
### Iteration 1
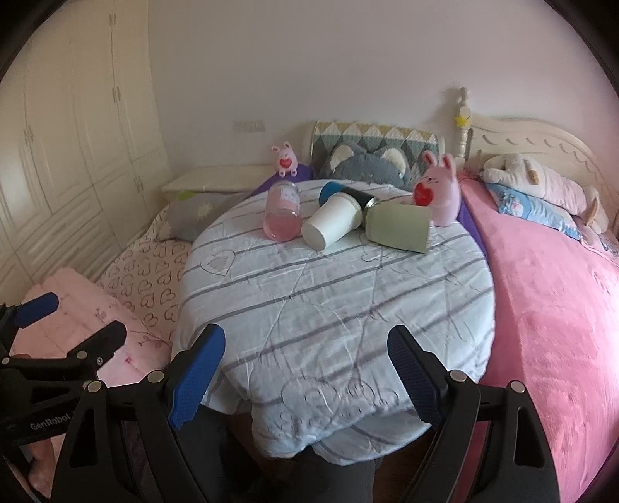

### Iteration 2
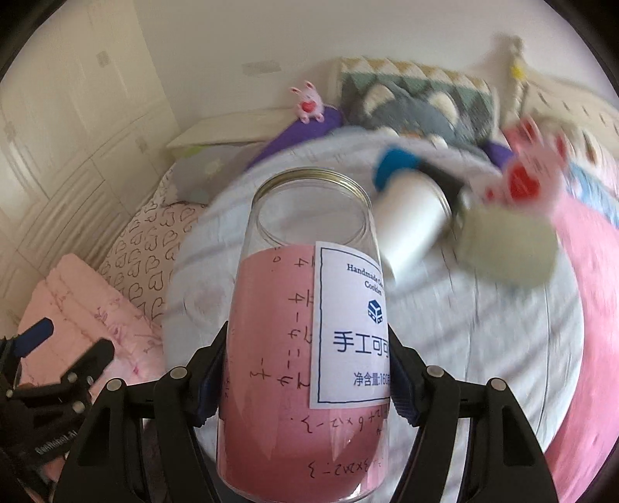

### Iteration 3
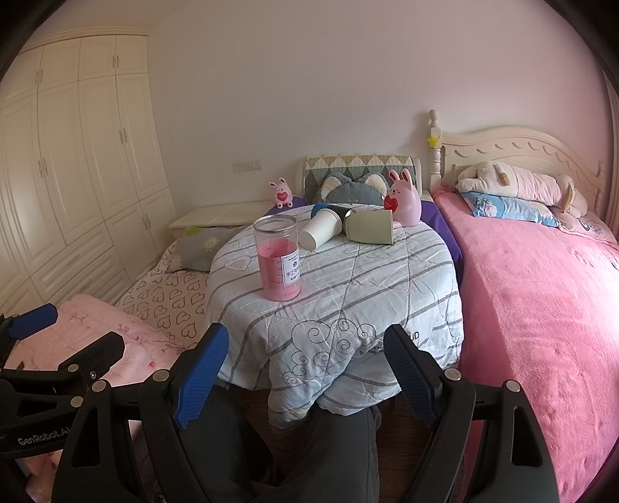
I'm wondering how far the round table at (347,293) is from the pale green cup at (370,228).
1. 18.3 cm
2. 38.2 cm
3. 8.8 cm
1
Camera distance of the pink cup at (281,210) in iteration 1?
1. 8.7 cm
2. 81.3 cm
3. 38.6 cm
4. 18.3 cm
3
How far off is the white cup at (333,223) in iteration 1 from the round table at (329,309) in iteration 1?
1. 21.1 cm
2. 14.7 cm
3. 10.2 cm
2
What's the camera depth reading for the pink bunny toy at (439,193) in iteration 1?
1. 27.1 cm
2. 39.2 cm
2
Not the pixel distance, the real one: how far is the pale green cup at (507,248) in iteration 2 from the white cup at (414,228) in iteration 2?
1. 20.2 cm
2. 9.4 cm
2
